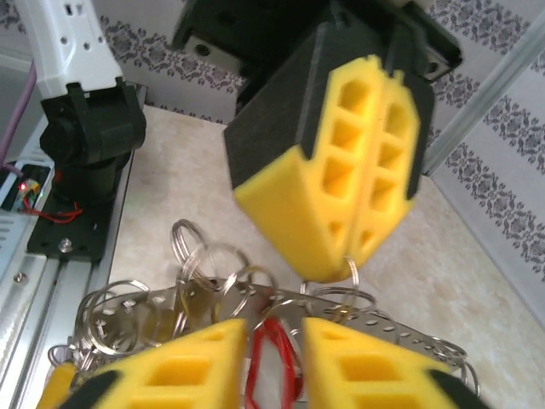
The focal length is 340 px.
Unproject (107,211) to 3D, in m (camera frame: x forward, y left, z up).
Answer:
(0.399, 0.197, -0.004)

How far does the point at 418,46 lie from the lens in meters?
0.11

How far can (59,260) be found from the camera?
13.52 inches

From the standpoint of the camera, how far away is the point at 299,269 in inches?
4.02

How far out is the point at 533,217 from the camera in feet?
2.17

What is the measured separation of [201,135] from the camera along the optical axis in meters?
0.60

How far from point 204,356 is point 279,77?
7.7cm

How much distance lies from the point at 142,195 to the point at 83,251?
0.12 m

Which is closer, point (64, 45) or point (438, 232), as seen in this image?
point (64, 45)

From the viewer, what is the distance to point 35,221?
362mm

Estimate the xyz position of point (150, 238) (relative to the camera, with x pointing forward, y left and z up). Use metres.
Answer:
(0.404, 0.148, -0.036)

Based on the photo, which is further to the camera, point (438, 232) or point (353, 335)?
point (438, 232)

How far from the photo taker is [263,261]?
44.8 centimetres

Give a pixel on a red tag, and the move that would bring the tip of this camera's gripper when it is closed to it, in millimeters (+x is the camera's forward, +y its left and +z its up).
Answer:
(271, 366), offset (250, 2, -128)

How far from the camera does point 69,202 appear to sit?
38.1cm

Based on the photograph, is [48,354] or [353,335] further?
[48,354]

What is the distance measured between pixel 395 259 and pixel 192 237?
0.34 metres

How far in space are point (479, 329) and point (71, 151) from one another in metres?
0.60
